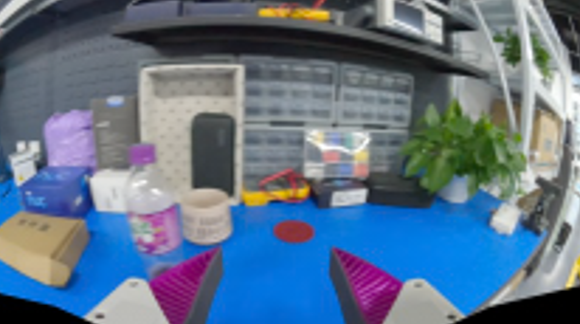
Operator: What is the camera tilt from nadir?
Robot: 73 deg
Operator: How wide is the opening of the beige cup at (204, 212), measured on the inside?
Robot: 0.085 m
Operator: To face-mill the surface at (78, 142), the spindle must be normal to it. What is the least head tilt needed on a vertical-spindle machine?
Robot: 81 deg
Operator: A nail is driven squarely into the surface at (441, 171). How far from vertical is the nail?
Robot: 65 deg
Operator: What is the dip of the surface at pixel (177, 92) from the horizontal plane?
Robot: 90 deg
